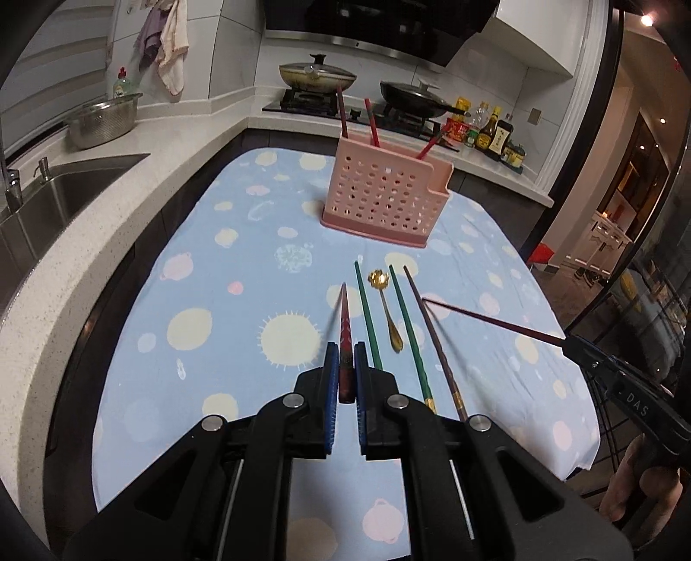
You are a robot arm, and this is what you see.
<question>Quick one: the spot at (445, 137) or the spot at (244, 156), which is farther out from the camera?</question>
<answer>The spot at (445, 137).</answer>
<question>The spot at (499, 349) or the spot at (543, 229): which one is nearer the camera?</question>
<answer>The spot at (499, 349).</answer>
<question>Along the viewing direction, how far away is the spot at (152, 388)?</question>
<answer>7.2 inches.</answer>
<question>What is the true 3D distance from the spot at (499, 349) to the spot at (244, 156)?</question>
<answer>25.8 inches.</answer>
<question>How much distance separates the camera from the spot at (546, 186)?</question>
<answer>37.9 inches.</answer>
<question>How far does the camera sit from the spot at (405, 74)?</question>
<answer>40.7 inches.</answer>
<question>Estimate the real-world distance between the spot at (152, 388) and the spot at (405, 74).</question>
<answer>59.7 inches.</answer>
